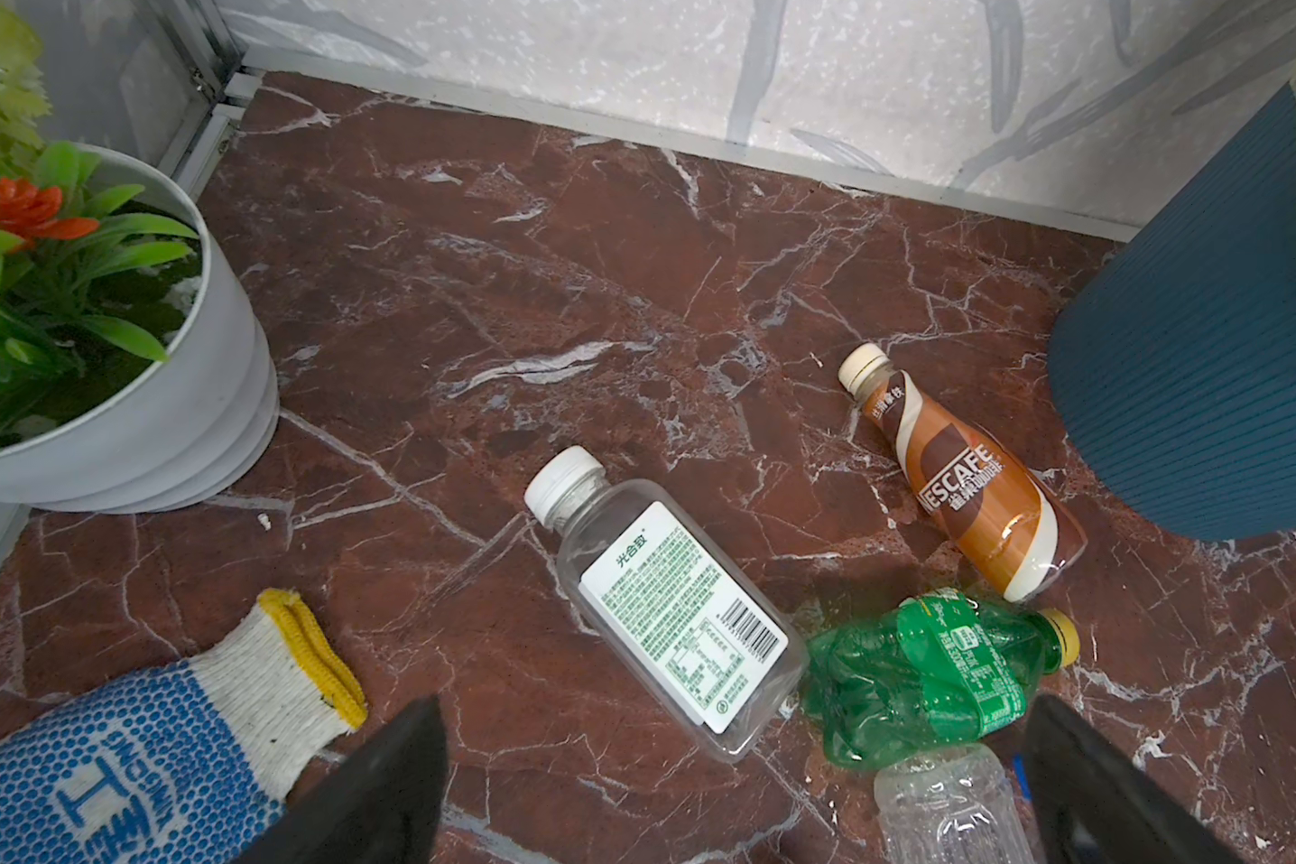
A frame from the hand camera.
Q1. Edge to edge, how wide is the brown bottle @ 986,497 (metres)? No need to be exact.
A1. around 0.05 m

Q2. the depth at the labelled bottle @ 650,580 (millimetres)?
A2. around 295 mm

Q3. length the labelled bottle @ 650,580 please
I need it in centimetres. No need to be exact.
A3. around 16 cm

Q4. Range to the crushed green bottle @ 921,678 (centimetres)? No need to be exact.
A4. around 31 cm

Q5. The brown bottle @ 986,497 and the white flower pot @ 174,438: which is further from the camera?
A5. the brown bottle

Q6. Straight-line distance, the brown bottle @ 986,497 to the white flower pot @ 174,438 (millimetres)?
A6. around 378 mm

